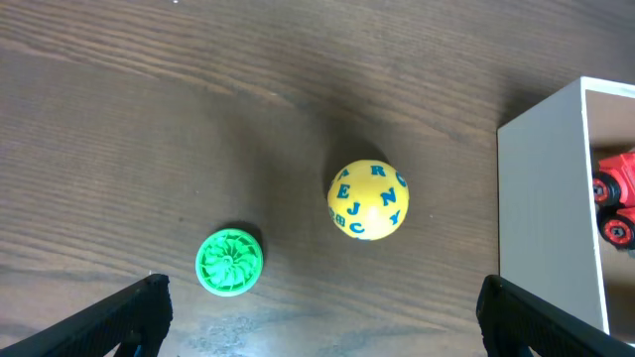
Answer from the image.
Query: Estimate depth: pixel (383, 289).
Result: ~0.28 m
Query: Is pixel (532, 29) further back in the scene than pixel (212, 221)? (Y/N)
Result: Y
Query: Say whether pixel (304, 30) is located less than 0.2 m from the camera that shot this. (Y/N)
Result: N
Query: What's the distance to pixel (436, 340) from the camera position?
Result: ~0.28 m
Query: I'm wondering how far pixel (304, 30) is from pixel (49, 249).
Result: ~0.31 m
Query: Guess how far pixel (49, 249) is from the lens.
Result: ~0.26 m
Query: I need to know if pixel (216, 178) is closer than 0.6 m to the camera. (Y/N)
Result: Y
